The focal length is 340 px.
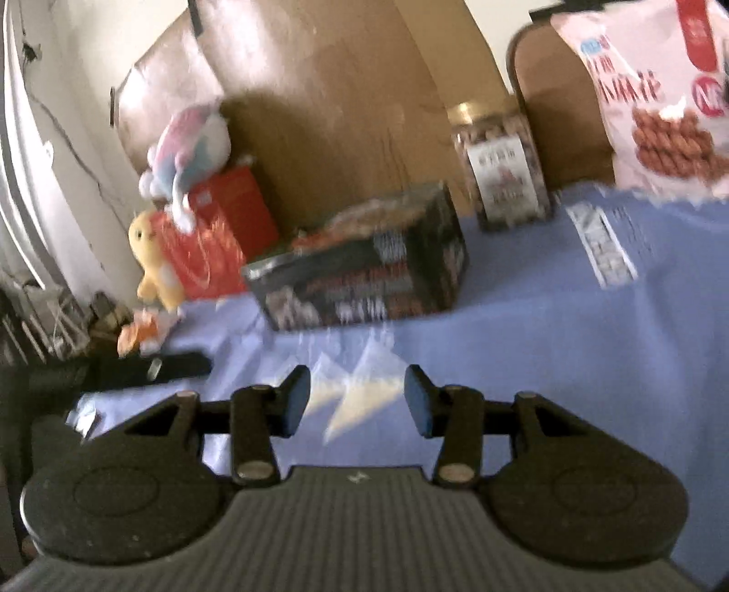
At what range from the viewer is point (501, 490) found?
4.8 centimetres

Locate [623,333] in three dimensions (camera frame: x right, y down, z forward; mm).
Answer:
(163, 25, 159)

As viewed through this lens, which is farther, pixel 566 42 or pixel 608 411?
pixel 566 42

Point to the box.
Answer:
(364, 273)

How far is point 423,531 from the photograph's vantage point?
0.041 meters

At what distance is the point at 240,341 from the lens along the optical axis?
0.383 m

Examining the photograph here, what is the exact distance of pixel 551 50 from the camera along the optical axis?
284 mm

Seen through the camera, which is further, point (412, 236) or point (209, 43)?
point (209, 43)

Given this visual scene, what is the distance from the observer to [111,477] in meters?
0.045

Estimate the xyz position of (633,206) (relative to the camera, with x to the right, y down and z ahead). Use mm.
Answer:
(281, -86, 251)

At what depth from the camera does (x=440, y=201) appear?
28.7 cm

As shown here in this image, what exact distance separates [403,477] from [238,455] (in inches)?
1.30

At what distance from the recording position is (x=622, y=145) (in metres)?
0.278

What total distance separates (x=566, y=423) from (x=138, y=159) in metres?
0.840

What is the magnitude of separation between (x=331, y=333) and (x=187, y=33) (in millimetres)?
576

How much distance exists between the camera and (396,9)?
32.7 centimetres

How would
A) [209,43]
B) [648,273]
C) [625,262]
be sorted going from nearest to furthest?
[648,273], [625,262], [209,43]

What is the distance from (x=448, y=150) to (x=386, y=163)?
0.093 metres

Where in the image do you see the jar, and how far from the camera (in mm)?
(501, 159), 321 mm
